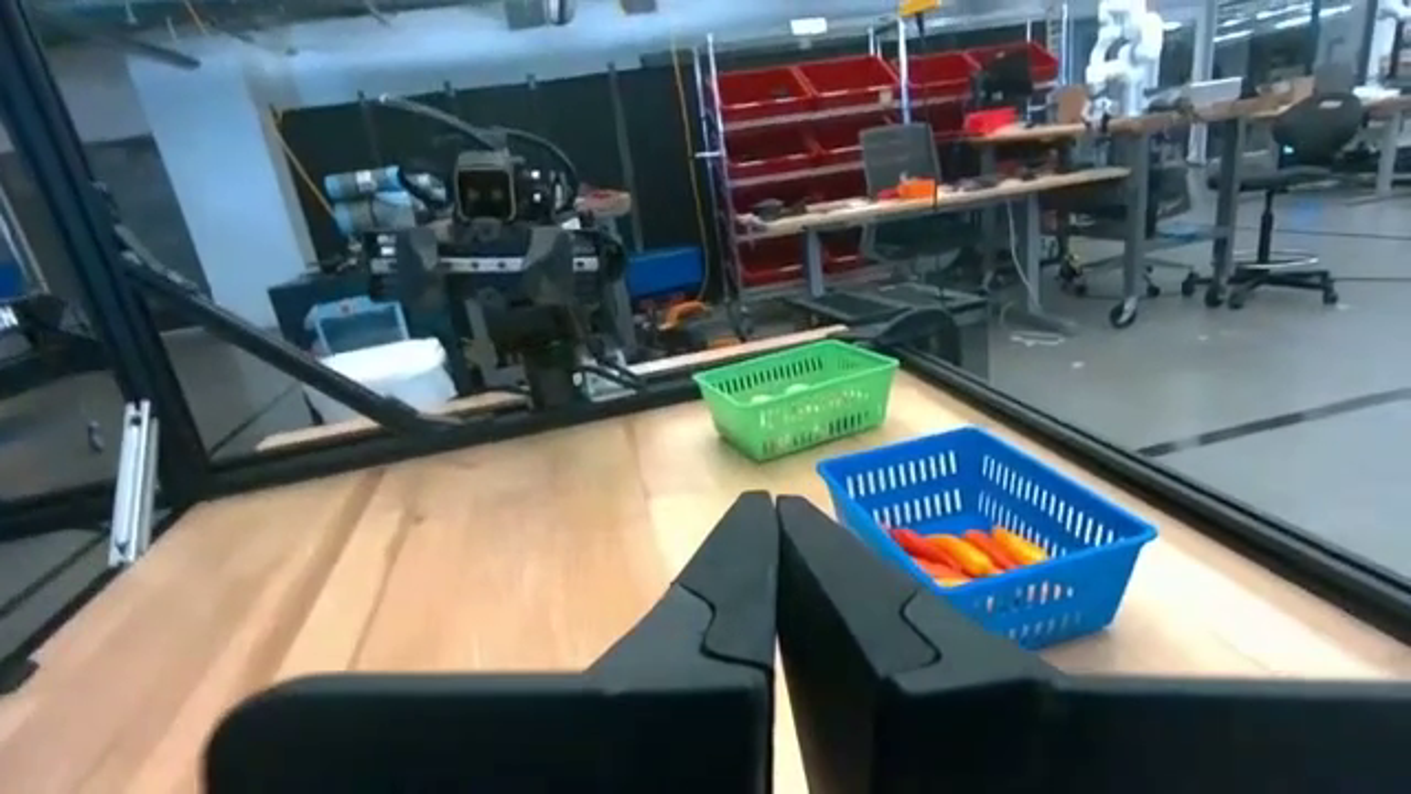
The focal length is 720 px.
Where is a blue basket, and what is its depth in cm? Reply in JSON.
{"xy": [953, 484], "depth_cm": 45.7}
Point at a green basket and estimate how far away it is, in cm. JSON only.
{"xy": [796, 398], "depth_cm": 57.6}
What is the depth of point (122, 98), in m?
3.858
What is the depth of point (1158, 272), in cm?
398.7
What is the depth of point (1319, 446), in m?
2.041
